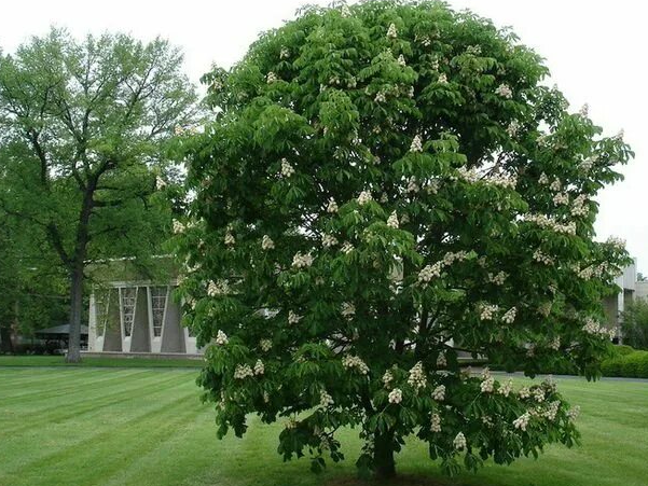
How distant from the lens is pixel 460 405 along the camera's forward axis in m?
7.82

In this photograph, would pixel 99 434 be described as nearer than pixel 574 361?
No

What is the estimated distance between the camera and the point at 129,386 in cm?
2598

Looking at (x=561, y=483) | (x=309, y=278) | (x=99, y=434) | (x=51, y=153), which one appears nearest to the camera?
(x=309, y=278)

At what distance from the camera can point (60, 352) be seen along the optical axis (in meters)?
65.7

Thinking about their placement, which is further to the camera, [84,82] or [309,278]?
[84,82]

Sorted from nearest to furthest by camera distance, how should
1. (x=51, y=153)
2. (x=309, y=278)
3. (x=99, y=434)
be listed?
(x=309, y=278)
(x=99, y=434)
(x=51, y=153)

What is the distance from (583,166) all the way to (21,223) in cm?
3555

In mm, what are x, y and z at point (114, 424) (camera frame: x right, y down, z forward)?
(-4052, 3513, 15493)

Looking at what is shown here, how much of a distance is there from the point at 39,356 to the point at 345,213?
5367 centimetres

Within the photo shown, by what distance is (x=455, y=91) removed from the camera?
8246mm

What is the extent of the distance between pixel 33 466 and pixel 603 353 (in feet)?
24.2

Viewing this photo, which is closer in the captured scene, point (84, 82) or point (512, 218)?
point (512, 218)

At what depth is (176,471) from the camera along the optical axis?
10.5 metres

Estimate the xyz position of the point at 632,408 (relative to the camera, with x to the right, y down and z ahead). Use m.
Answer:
(7.18, 3.87, 18.24)

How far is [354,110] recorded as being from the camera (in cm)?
757

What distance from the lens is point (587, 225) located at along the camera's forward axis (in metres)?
7.90

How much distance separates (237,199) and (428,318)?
8.07 ft

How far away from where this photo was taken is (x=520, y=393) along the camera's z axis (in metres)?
7.95

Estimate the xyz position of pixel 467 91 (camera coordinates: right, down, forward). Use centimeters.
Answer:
(152, -161, 846)

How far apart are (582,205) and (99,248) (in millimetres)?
37623

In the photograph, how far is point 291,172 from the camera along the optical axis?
25.6 feet

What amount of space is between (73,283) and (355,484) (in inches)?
1373
